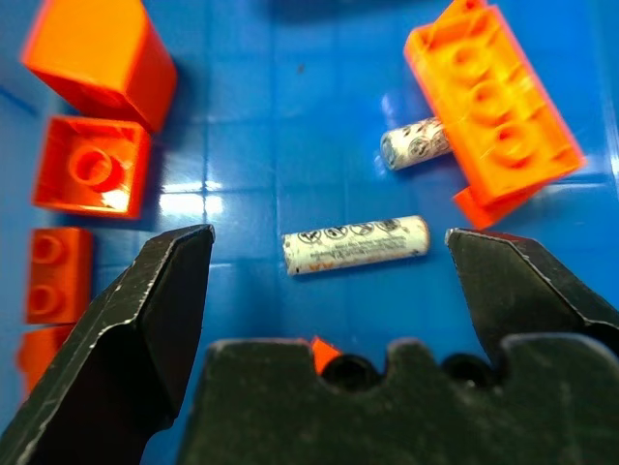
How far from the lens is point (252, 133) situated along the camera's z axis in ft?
0.45

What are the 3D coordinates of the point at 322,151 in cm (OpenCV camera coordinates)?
(0.7, -2.9, 13.8)

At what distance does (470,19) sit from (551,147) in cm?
4.8

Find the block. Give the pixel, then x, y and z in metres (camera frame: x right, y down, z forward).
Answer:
(494, 106), at (0.058, -0.039, 0.116)

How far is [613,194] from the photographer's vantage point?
0.14 meters

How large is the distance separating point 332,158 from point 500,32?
0.07 metres

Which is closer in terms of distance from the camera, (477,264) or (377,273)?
(477,264)

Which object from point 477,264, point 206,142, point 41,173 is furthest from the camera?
point 206,142

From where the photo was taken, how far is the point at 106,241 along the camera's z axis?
0.12 metres

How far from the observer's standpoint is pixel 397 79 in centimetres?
14.5

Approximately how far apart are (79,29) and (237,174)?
0.06 metres

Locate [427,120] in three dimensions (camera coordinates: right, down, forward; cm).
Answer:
(4.1, -3.7, 12.8)

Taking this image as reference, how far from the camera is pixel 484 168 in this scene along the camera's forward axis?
4.37 inches

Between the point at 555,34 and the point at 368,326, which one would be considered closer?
the point at 368,326

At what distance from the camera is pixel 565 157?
110 mm

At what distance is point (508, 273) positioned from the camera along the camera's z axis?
0.257 feet

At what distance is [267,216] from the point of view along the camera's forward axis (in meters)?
0.13

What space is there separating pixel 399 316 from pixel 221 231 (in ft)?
0.22
